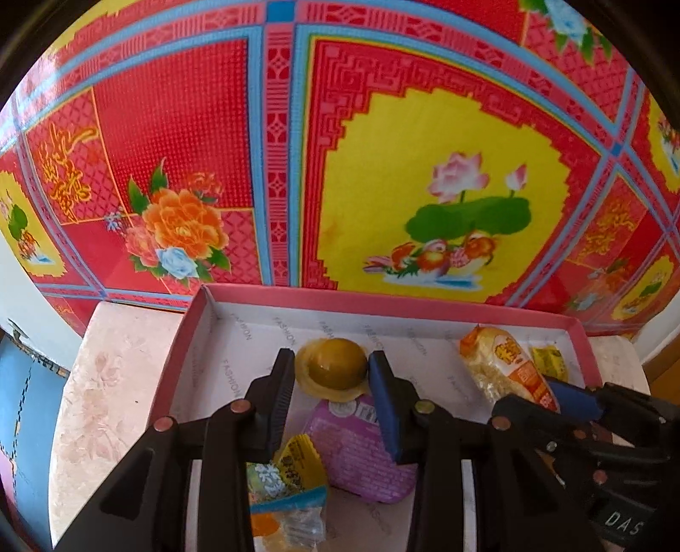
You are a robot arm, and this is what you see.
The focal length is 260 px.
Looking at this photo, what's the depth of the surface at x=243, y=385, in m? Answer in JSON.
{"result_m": 0.124}

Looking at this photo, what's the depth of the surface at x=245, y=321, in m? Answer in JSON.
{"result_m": 0.145}

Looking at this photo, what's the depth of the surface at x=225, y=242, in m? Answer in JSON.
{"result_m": 0.106}

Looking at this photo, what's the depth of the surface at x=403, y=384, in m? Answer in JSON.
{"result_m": 0.091}

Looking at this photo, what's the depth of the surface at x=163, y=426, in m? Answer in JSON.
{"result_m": 0.061}

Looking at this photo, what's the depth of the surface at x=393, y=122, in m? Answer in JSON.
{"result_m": 0.067}

